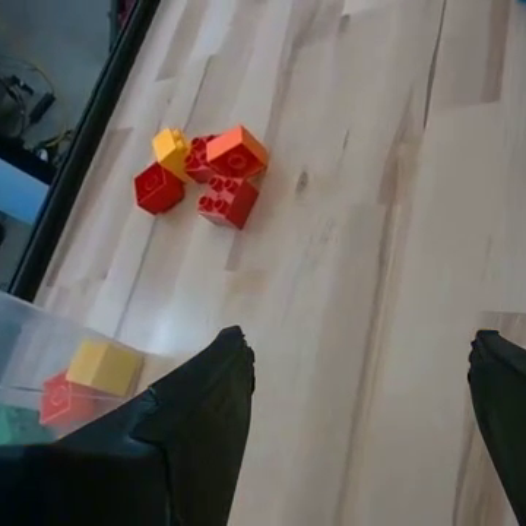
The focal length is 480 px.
Which of the small orange studded block at (238, 158) or the yellow block at (105, 364) would a wiper moving upward from the image's bottom border reach sooner?

the yellow block

If this photo were rotated 360 degrees, which side would the yellow block at (105, 364) be on, right or left?

left

Would a gripper moving from the small orange studded block at (238, 158) to the yellow block at (105, 364) need to go leftward in the frame?

yes

Scanning the photo from top to bottom, do you reach the yellow block at (105, 364) after the small orange studded block at (238, 158)?

yes

